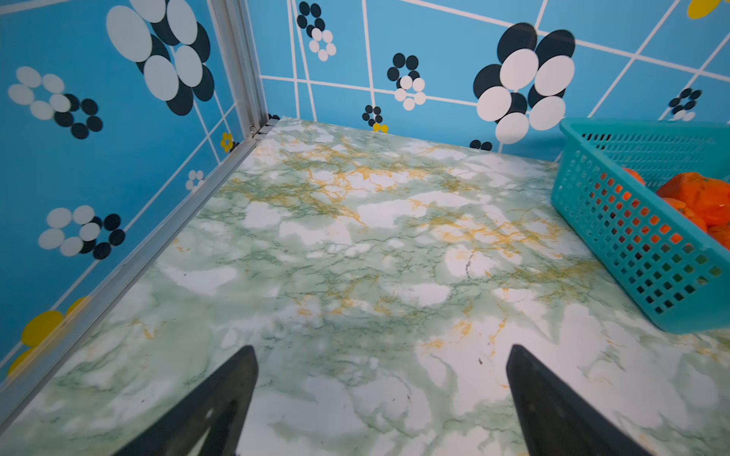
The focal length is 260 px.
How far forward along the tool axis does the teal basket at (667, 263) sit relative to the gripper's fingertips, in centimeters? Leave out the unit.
13.5
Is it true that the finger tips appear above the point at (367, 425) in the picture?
yes
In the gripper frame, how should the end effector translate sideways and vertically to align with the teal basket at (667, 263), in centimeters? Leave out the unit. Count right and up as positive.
(+27.8, -6.2)
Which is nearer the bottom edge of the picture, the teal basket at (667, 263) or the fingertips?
the fingertips
